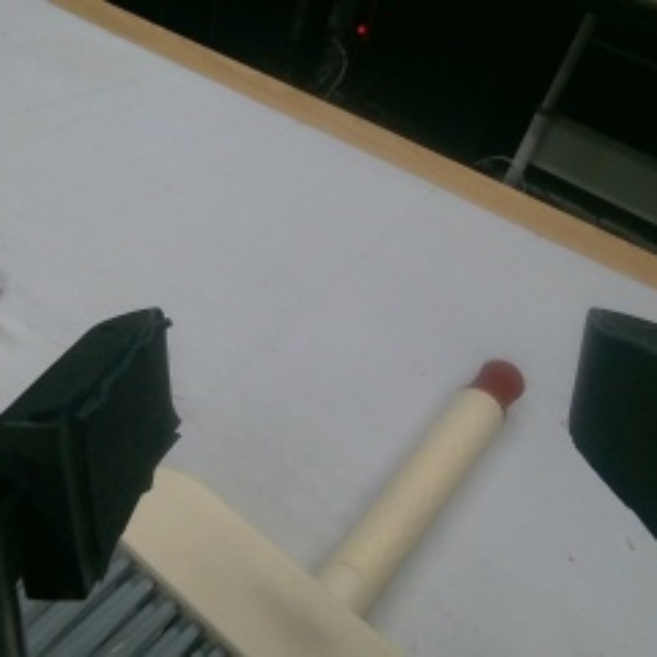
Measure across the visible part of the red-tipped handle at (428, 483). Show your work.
Real span ≈ 2.1 cm
Edge pixels: (404, 466), (448, 498)
Apparent span = √((448 − 404)² + (498 − 466)²) = 54 px
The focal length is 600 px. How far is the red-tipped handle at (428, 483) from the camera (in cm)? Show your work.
Depth = focal length × real span ÷ apparent span = 600 × 2.1 ÷ 54 = 23.3 cm
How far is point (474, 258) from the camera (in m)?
0.371
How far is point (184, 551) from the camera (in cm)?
17.6
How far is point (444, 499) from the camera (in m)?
0.229
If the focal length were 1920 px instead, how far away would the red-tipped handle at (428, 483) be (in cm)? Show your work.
Depth = focal length × real span ÷ apparent span = 1920 × 2.1 ÷ 54 = 74.7 cm
